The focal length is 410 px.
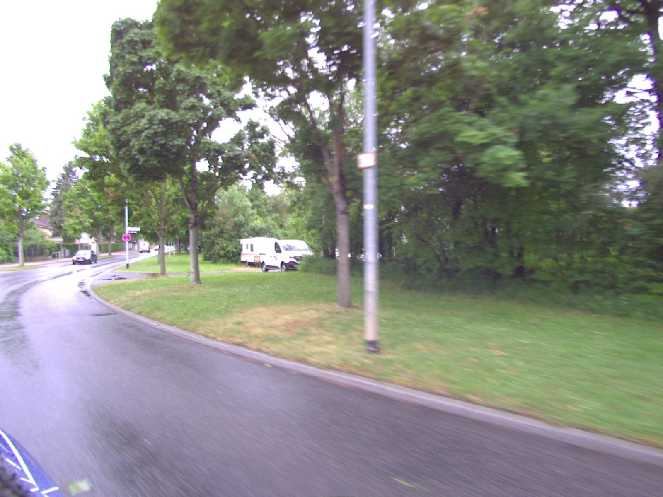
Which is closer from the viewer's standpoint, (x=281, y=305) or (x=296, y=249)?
(x=281, y=305)

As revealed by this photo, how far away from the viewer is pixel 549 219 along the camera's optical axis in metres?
9.39

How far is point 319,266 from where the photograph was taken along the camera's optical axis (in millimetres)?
19064

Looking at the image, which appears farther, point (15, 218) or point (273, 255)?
point (15, 218)

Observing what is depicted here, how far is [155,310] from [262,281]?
239 inches

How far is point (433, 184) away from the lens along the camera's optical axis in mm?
7734

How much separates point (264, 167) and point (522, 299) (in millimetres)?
9756

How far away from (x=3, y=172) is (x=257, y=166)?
32.0 meters

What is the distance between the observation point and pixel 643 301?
8174mm

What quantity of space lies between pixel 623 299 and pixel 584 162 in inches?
113

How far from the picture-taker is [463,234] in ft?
35.5

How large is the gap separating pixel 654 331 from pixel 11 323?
12.4 metres

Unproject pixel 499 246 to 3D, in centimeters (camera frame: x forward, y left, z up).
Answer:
(1103, -456, 5)

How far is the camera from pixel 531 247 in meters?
10.8

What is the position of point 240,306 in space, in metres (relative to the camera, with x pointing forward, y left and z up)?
(9.84, 2.15, -1.33)

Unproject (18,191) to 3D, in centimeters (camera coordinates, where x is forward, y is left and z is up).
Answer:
(3580, 2636, 473)

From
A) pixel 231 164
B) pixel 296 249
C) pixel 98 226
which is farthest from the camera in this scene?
pixel 98 226

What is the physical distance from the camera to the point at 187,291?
1331 centimetres

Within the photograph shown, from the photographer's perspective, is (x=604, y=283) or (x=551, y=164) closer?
(x=551, y=164)

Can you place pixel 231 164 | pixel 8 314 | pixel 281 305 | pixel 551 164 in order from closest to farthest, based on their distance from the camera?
pixel 551 164
pixel 281 305
pixel 8 314
pixel 231 164

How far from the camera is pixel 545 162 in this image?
313 inches

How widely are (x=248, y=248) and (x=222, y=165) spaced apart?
2195 centimetres

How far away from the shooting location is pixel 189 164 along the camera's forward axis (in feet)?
47.8
